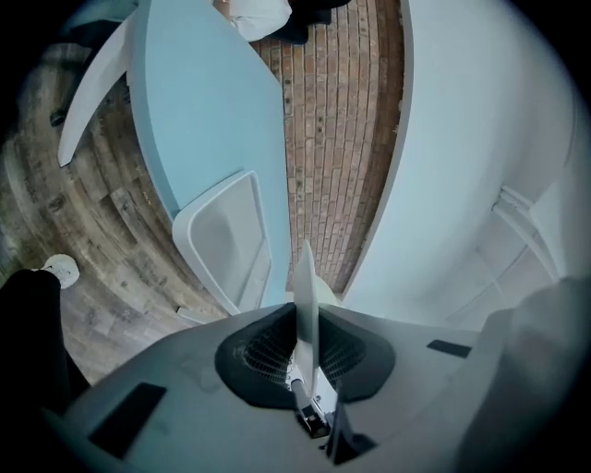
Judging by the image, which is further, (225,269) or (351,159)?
(351,159)

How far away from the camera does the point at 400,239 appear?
1021mm

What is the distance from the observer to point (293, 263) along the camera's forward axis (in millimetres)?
1486

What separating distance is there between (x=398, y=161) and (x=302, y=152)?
580mm

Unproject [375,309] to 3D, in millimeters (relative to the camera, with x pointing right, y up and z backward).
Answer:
(1125, -1074, -1744)

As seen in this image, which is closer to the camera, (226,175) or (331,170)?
(226,175)

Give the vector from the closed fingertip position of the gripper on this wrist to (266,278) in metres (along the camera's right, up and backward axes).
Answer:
(-0.110, -0.085, -0.322)

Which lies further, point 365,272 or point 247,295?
point 365,272

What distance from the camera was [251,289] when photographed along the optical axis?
316mm

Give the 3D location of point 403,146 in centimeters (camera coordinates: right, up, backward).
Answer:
(58.2, 49.6, -58.6)

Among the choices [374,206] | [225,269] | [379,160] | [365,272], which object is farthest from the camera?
[365,272]

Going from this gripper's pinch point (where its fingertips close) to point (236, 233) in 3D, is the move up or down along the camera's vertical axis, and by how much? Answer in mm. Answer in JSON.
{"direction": "up", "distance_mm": 58}

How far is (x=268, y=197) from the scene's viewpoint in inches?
19.33

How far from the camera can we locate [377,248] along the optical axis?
1.097 meters

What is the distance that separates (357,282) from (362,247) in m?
0.456

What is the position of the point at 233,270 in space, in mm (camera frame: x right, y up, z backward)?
(-117, -63, -234)

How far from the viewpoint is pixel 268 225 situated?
51.6 cm

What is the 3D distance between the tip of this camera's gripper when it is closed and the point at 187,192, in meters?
0.184

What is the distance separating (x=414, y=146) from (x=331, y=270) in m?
1.349

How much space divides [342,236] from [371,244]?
0.861 ft

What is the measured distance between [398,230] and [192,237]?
123.0 cm

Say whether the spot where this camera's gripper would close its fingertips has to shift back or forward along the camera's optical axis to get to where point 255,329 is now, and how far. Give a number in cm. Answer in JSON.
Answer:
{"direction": "back", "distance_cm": 4.4}

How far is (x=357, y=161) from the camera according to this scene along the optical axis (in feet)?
2.600

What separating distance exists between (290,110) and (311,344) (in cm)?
95.2

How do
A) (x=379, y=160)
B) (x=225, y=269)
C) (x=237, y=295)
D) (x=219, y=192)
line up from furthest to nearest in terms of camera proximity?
(x=379, y=160) → (x=237, y=295) → (x=225, y=269) → (x=219, y=192)

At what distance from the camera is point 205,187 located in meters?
0.176

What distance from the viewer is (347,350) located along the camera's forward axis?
0.200ft
